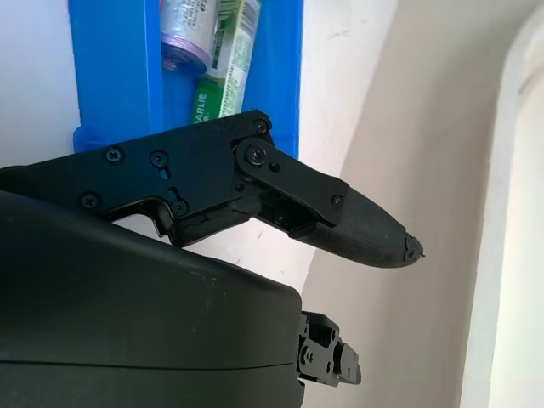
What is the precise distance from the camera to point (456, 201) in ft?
2.121

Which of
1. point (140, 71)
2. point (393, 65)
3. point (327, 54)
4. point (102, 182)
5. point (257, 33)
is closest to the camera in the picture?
point (102, 182)

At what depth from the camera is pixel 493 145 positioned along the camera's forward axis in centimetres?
58.1

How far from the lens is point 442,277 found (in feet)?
1.976

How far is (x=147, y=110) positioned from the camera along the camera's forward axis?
17.3 centimetres

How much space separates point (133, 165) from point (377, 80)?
734 millimetres

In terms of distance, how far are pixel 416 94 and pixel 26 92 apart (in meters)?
0.722

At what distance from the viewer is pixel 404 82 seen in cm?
72.8

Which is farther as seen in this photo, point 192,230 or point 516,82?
point 516,82

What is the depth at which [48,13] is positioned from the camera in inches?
7.30

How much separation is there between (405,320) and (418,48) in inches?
23.25

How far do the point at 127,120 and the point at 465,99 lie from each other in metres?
0.738

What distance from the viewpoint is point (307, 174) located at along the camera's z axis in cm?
9.4

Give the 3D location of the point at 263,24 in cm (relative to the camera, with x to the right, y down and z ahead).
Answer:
(-1.3, -15.9, 29.3)

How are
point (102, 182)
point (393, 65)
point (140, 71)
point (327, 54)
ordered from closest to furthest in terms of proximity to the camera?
1. point (102, 182)
2. point (140, 71)
3. point (327, 54)
4. point (393, 65)

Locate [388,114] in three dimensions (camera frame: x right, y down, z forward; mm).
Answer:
(230, -191, 703)

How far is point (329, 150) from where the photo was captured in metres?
0.564

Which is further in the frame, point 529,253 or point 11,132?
point 529,253

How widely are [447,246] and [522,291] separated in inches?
5.31

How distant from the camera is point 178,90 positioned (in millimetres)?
275

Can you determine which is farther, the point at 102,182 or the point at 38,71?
the point at 38,71

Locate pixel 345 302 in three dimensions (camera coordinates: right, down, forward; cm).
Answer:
(11.7, 17.1, 58.9)

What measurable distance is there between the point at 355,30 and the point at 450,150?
1.022 ft
